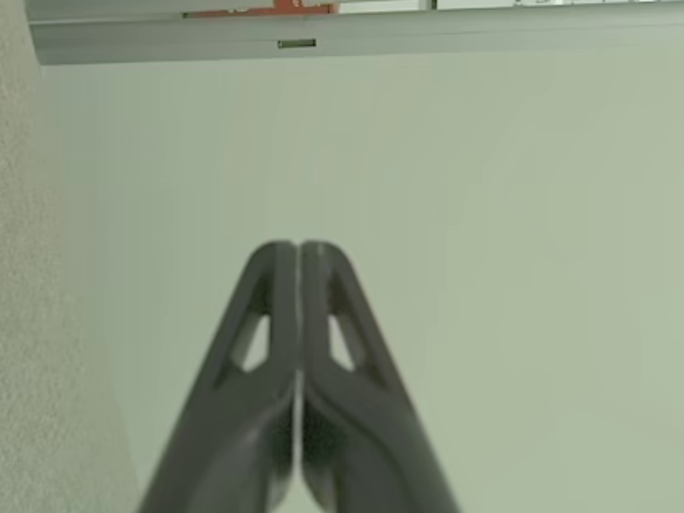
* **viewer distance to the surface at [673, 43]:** 73.4 centimeters
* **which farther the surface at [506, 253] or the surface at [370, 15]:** the surface at [506, 253]
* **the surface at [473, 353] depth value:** 92.7 centimeters
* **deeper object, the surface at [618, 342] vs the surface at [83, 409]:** the surface at [618, 342]
